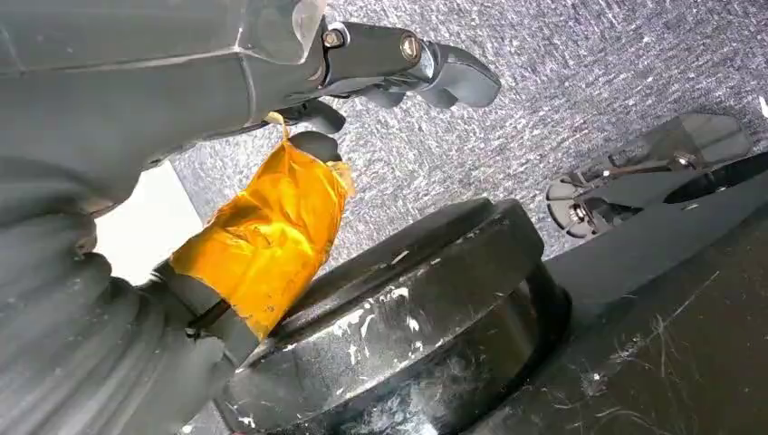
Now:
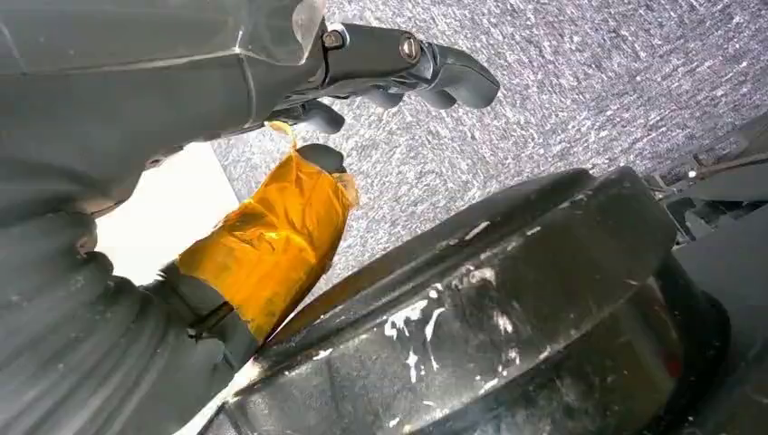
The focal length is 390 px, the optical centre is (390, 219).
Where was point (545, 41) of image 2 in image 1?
[488, 42]
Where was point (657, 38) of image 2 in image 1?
[583, 49]
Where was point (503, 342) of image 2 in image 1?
[412, 336]
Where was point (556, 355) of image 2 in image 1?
[447, 344]
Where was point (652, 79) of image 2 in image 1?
[578, 85]
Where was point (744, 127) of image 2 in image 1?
[648, 134]
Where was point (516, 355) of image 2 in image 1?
[420, 345]
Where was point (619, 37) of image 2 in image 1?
[551, 45]
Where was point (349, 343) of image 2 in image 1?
[308, 339]
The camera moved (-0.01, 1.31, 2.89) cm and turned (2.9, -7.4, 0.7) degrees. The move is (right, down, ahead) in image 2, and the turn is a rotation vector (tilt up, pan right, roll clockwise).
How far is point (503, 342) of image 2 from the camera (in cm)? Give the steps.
Same point in image 1: (412, 336)
Lens distortion: small
With the camera's turn undone = (412, 336) rotated by (-2.9, 7.4, -0.7) degrees = (466, 359)
Parallax in x = 466 - 503 = -37 px
Pixels from centre = 466 - 390 = 76 px
Depth = (focal length * move right - pixels from centre * move ahead) / parallax = (390 * (-0.01) - 76 * 2.89) / (-37) = (-3.9 - 219.64) / (-37) = -223.54 / (-37) = 6.0 cm
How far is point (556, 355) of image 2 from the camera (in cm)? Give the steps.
Same point in image 1: (447, 344)
Lens distortion: small
With the camera's turn undone = (447, 344) rotated by (-2.9, 7.4, -0.7) degrees = (503, 369)
Parallax in x = 503 - 556 = -53 px
Pixels from centre = 503 - 390 = 113 px
Depth = (focal length * move right - pixels from centre * move ahead) / parallax = (390 * (-0.01) - 113 * 2.89) / (-53) = (-3.9 - 326.57) / (-53) = -330.47 / (-53) = 6.2 cm
